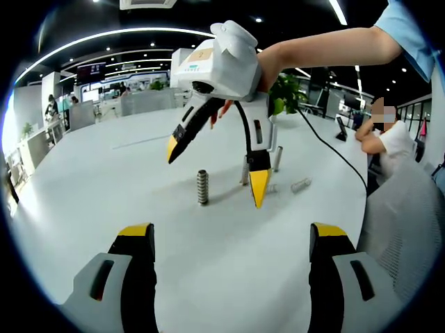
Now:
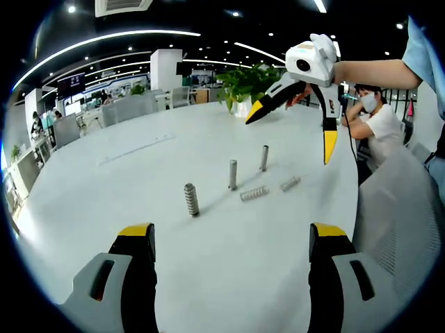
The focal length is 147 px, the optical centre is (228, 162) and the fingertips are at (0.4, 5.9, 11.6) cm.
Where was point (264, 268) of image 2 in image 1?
[267, 264]
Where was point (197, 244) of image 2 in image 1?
[202, 232]
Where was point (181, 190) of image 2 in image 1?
[194, 176]
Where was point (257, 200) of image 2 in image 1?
[266, 198]
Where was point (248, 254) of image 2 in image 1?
[253, 249]
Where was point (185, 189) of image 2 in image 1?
[198, 174]
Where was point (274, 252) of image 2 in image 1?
[278, 249]
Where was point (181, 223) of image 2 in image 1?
[189, 210]
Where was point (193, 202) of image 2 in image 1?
[204, 189]
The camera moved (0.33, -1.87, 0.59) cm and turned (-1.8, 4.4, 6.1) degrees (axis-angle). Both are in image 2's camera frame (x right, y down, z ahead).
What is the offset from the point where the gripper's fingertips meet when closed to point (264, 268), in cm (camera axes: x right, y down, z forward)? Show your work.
In image 1: (267, 264)
Lens distortion: too large to triangulate
Depth by eye ≈ 13.8 cm
Right of the camera ≈ 4.3 cm
Down from the camera ≈ 12.6 cm
From the fingertips = (right, down, depth) - fingertips = (4.3, 12.6, 13.8) - (0.4, 5.9, 11.6) = (3.9, 6.7, 2.2) cm
Is that point where the fingertips would close? no
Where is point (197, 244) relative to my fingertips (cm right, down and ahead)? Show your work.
In image 1: (202, 232)
Lens distortion: too large to triangulate
Depth by eye ≈ 16.8 cm
Right of the camera ≈ -4.1 cm
Down from the camera ≈ 10.8 cm
From the fingertips = (right, down, depth) - fingertips = (-4.1, 10.8, 16.8) - (0.4, 5.9, 11.6) = (-4.5, 4.9, 5.2) cm
Is that point where the fingertips would close? no
